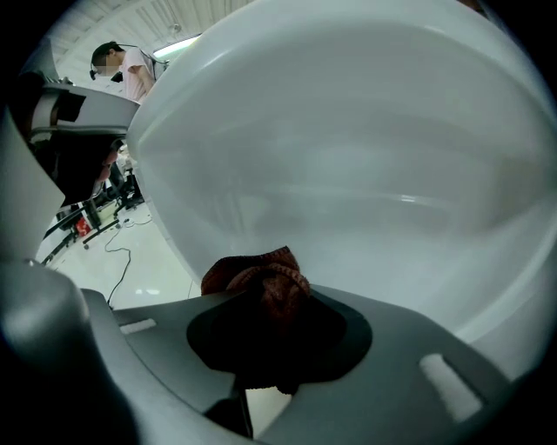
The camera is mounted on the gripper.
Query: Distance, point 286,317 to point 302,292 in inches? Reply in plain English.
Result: Around 0.8 in.
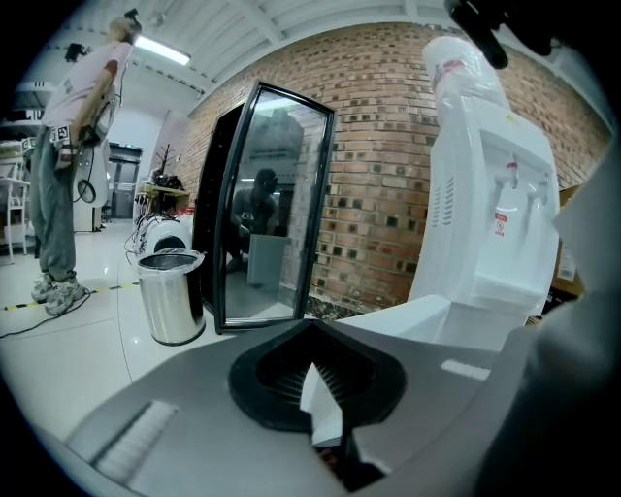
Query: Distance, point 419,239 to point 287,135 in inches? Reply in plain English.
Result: Around 26.9 in.
